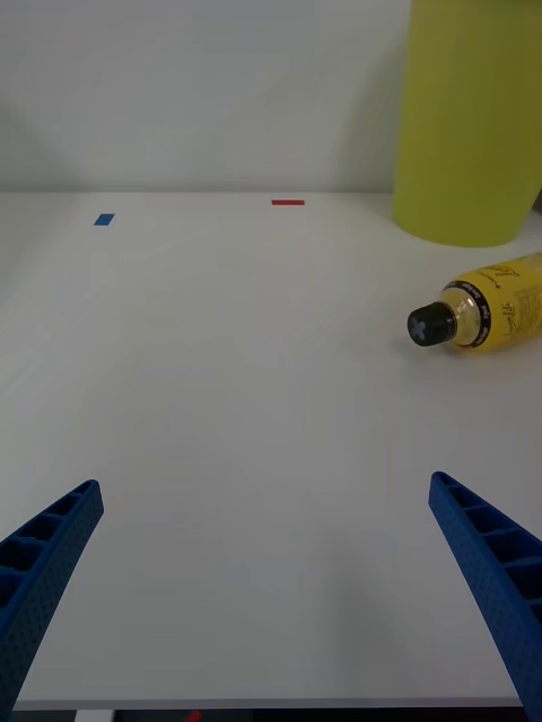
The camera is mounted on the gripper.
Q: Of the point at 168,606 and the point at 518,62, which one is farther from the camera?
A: The point at 518,62.
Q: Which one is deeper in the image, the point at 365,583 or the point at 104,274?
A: The point at 104,274 is further away.
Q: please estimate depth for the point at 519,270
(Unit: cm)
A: About 34.4 cm from the camera.
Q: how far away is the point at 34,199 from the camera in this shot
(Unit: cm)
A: It's 63.0 cm away.
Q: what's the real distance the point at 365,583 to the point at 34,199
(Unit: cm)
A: Looks like 65.9 cm.
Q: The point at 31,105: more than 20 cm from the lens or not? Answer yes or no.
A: Yes
